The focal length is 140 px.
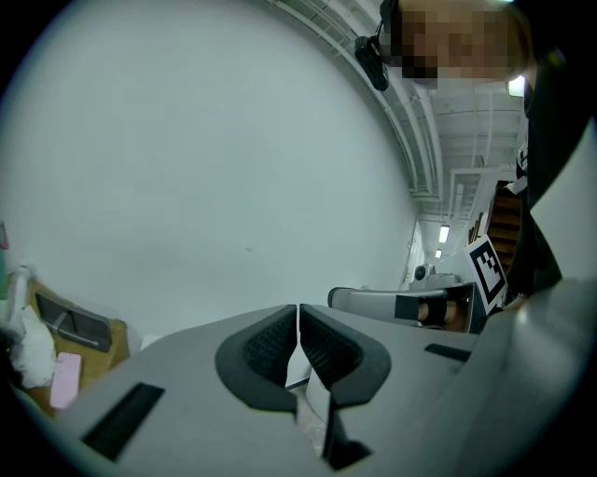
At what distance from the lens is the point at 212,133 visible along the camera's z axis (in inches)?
14.91

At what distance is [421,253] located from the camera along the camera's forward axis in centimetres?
327.9

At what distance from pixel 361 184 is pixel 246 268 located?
933 millimetres

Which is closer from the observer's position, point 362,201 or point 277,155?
point 277,155

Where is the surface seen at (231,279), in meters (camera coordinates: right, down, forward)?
(-0.250, 0.161, 0.494)

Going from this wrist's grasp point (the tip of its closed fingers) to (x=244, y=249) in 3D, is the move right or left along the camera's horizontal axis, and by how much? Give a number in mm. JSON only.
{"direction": "left", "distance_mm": 209}

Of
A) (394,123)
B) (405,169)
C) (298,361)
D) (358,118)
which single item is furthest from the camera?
(405,169)

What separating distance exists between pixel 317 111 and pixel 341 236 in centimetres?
75.7

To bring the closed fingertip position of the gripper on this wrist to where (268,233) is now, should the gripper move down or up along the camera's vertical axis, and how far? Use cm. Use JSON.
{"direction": "up", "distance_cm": 6.7}

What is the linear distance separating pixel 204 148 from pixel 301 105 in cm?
53.9

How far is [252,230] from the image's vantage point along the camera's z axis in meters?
0.522

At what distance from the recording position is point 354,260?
0.991 metres

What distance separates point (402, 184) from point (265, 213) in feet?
6.429

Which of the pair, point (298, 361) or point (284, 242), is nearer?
point (284, 242)

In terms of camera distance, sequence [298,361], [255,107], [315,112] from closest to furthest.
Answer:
1. [255,107]
2. [315,112]
3. [298,361]

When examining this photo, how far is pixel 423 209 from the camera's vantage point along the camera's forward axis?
2.471 m

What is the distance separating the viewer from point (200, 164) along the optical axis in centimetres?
38.0

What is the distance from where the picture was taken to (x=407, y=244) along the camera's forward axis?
2045 mm

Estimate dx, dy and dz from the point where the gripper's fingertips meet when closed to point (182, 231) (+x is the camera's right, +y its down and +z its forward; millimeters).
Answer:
(-378, -70, 269)

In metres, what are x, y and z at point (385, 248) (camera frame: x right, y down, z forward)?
(0.944, 0.126, 1.380)

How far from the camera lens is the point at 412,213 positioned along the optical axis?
2.098 m

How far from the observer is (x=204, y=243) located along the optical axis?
1.399ft

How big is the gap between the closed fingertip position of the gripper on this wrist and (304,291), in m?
0.663

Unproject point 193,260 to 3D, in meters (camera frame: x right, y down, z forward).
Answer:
(-0.351, 0.080, 0.409)

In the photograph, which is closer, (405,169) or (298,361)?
(298,361)

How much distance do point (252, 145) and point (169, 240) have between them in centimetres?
44.6

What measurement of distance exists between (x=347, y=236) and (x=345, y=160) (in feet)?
1.611
